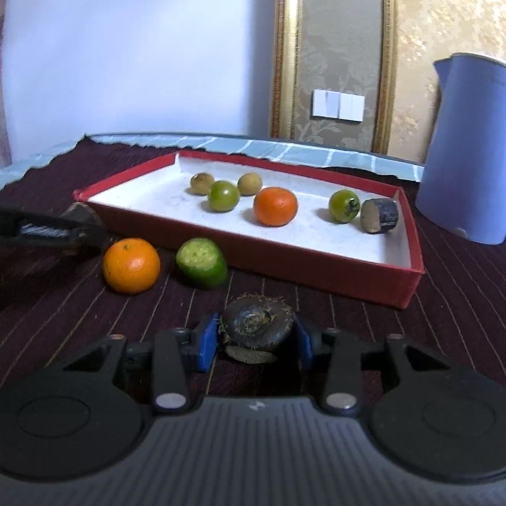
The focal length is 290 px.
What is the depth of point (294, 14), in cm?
67.5
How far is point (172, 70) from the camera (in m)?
0.871
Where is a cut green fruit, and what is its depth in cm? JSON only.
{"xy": [202, 263], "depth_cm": 19.1}
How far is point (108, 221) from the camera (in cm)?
25.1
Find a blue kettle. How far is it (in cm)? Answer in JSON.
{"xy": [483, 156], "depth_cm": 24.7}
